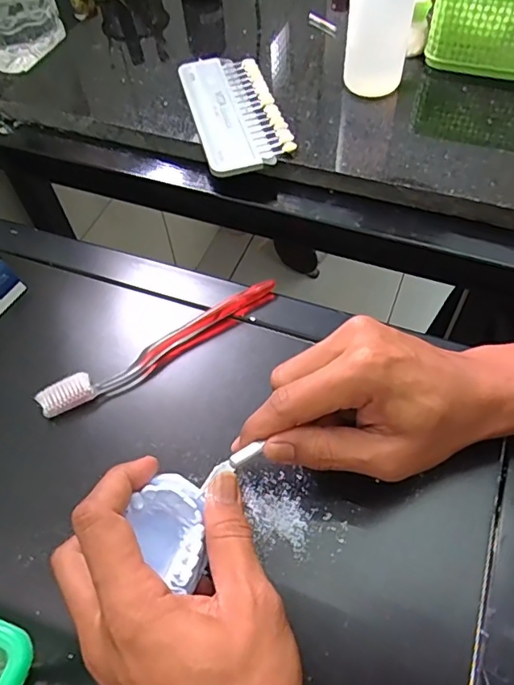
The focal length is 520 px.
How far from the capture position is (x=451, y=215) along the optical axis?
1.256 ft

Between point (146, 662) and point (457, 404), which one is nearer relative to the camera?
point (146, 662)

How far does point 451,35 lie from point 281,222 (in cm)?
21.6

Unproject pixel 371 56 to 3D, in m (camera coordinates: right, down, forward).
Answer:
(0.093, -0.231, 0.423)

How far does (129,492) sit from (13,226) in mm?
316

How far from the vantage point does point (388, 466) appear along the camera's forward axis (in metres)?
0.281

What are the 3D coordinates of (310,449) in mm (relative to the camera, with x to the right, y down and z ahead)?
(29, 58, 287)

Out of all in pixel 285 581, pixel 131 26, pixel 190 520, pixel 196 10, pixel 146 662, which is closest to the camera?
pixel 146 662

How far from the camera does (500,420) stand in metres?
0.300

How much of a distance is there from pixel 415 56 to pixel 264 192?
20.2 cm

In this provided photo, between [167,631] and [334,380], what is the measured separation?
138 millimetres

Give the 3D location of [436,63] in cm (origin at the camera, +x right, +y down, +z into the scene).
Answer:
(15.7, -24.4, 45.8)

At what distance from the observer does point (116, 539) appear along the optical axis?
0.771 ft

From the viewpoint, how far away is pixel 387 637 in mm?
287

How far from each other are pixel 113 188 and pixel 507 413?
34.8cm

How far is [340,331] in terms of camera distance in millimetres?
301

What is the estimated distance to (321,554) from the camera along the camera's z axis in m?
0.311

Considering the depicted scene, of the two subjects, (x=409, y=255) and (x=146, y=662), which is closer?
(x=146, y=662)

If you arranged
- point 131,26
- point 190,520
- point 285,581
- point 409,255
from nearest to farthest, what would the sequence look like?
1. point 190,520
2. point 285,581
3. point 409,255
4. point 131,26

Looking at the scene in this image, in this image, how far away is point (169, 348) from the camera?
1.289 feet

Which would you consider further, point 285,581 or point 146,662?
point 285,581

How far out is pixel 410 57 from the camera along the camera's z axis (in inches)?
18.66

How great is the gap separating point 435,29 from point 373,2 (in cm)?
7.9
